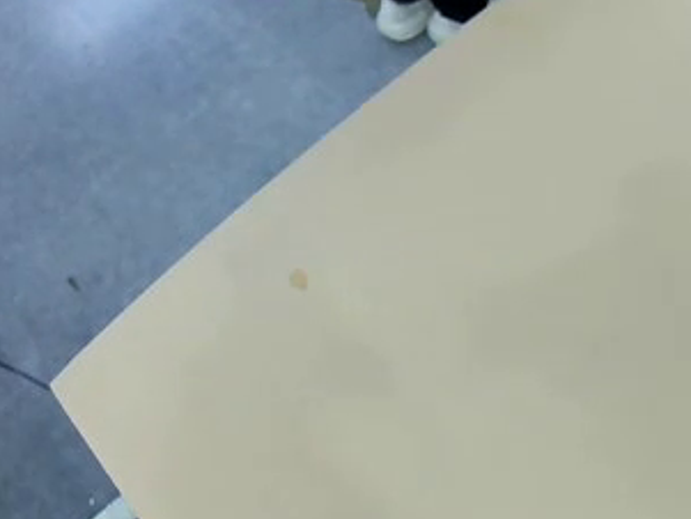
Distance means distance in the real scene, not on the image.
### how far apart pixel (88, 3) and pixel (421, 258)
6.0 feet

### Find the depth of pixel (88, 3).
7.3 feet

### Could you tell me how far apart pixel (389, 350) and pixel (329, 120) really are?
4.0 feet

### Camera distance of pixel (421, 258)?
2.5 feet

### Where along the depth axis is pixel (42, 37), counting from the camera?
7.3 feet

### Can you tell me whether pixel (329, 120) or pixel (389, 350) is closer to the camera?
pixel (389, 350)

